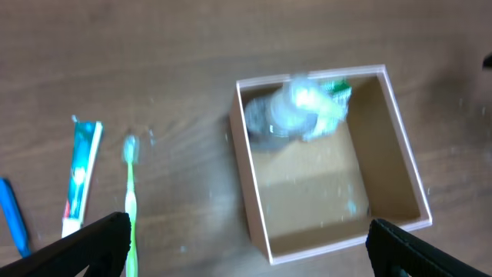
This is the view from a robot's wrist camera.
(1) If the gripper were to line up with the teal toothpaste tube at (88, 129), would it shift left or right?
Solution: left
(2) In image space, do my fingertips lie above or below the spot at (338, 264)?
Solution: above
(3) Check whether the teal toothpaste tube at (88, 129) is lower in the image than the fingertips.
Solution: no
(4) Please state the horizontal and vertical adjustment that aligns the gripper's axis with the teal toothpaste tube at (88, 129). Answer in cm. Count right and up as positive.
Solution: -21, -6
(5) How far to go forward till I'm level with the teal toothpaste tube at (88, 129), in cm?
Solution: 23
